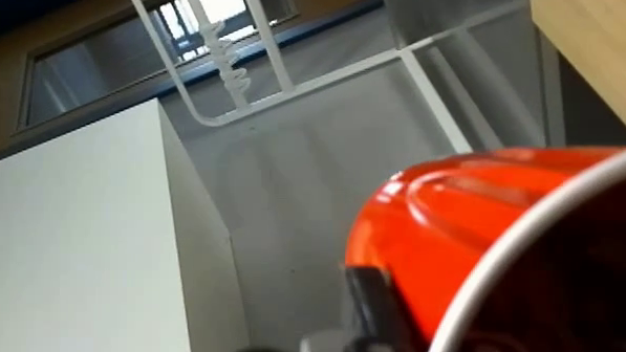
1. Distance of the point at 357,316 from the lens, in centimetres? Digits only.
14.6
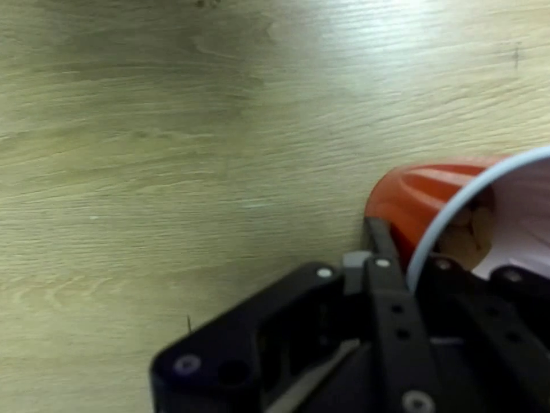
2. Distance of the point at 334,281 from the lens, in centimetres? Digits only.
11.9
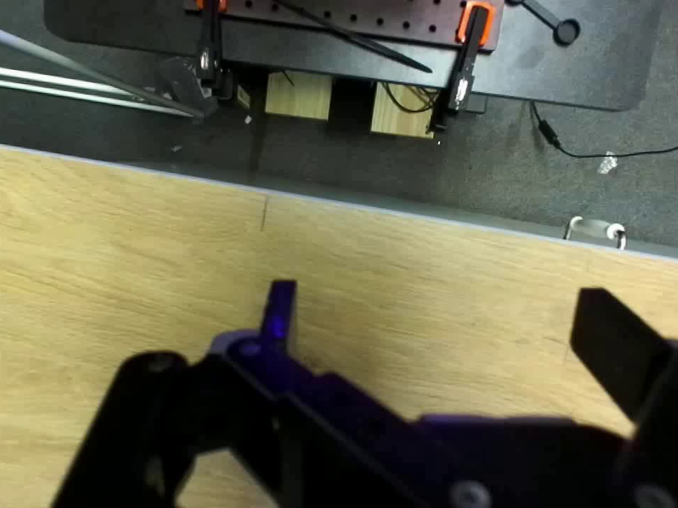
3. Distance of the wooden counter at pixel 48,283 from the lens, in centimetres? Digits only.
38.8
